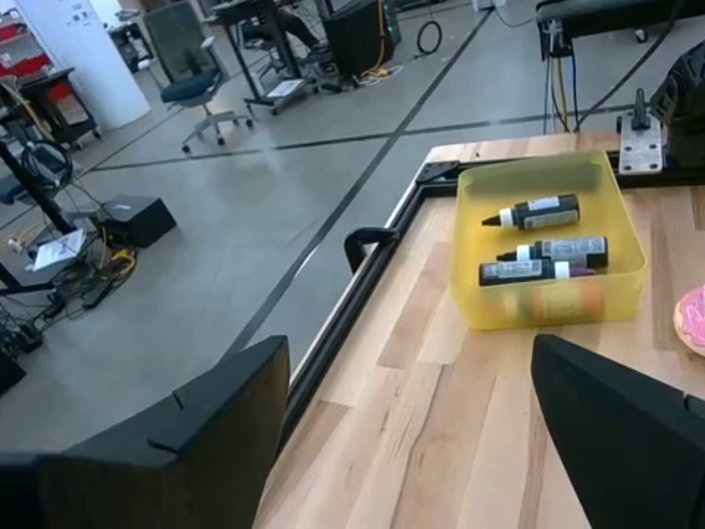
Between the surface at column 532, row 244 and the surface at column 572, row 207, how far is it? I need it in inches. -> 2.6 in.
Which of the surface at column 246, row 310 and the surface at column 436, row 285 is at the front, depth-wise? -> The surface at column 436, row 285.
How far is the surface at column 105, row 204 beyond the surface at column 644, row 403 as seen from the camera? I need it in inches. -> 132.2 in.
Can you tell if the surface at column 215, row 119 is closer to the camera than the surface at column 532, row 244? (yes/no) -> No.
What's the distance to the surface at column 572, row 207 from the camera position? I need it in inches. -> 22.8 in.
